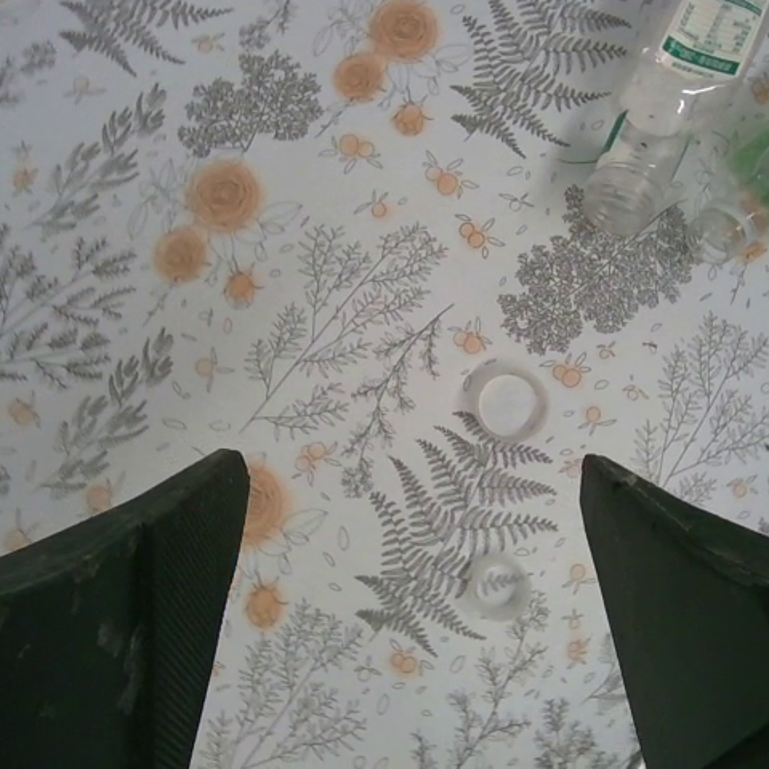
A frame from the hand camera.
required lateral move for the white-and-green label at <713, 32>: Right.
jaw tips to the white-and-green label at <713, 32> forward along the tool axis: 10.6 inches.
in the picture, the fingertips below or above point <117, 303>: Below.
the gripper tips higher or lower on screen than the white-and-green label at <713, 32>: Lower.
